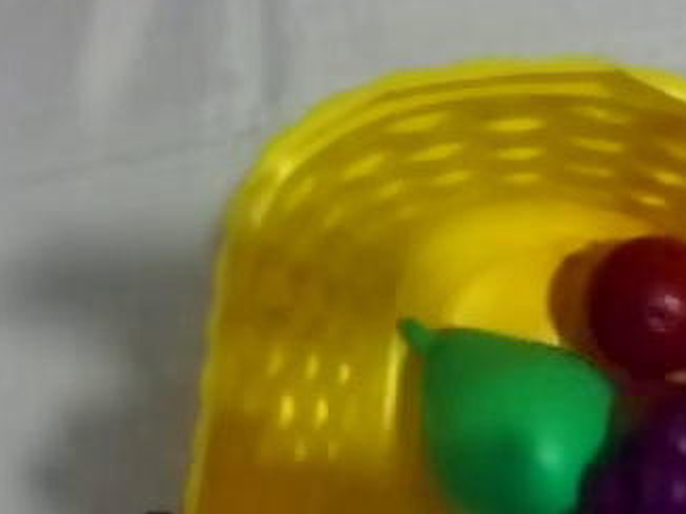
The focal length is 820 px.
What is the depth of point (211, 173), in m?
0.336
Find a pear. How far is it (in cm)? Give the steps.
Position in the image: (520, 399)
Edges: (423, 425), (602, 450)
Size in pixels = √((602 - 423)² + (450 - 425)²) = 181 px
Physical size ≈ 6.2 cm
Depth = focal length × physical size / size in pixels = 820 × 6.2 / 181 = 28.1 cm
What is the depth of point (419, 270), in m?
0.303
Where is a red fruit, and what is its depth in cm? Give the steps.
Position in the image: (653, 293)
Edges: (655, 236), (655, 376)
Size in pixels = 376 - 236 = 140 px
Physical size ≈ 4.9 cm
Depth = focal length × physical size / size in pixels = 820 × 4.9 / 140 = 28.7 cm
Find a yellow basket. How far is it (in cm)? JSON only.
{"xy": [466, 169], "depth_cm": 26.8}
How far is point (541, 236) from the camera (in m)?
0.303
